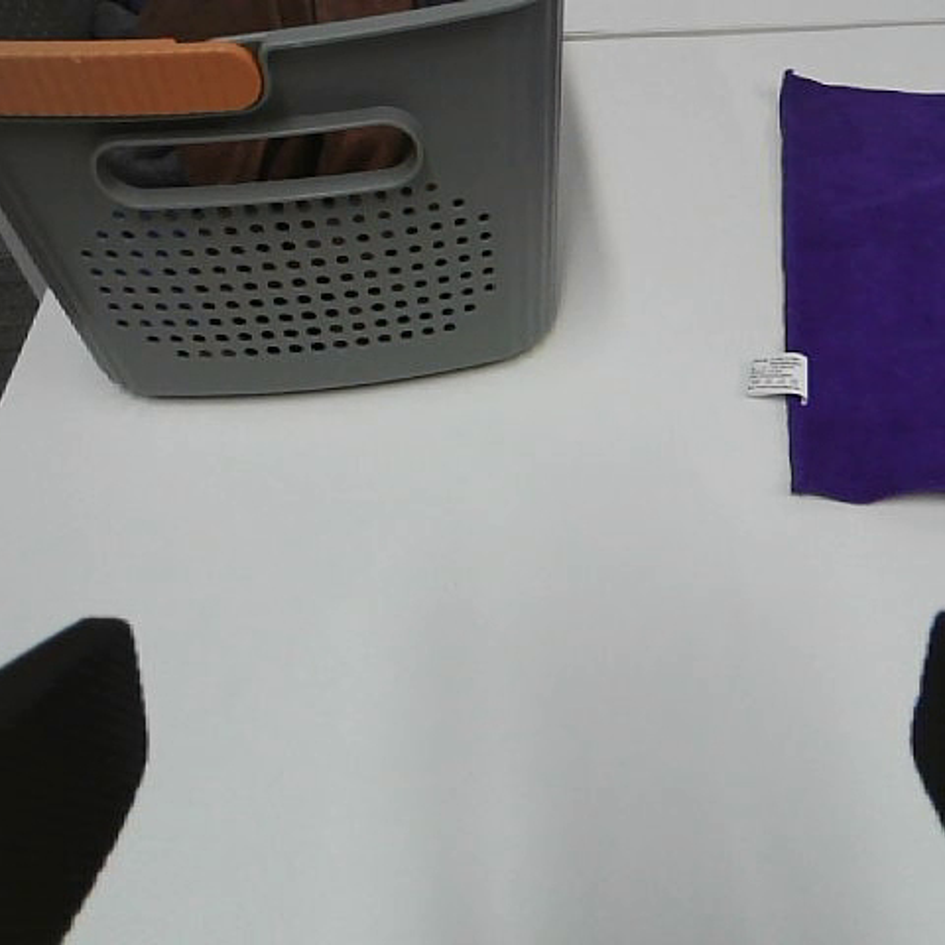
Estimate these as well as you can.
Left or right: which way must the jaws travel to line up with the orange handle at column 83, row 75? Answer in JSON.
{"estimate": "left"}
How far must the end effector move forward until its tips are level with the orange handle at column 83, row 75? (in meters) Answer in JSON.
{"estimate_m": 0.254}
